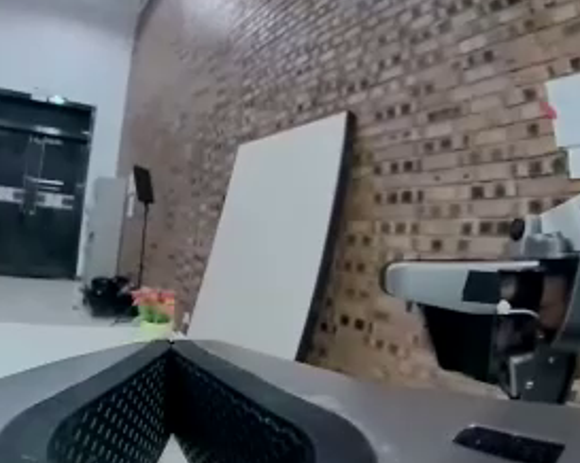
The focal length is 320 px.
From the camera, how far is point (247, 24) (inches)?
About 88.2 inches from the camera.
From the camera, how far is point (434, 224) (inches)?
About 50.8 inches from the camera.
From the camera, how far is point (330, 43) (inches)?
About 65.5 inches from the camera.
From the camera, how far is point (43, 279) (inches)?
About 172.5 inches from the camera.
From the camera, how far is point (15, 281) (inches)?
About 150.7 inches from the camera.
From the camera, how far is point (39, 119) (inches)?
About 160.2 inches from the camera.
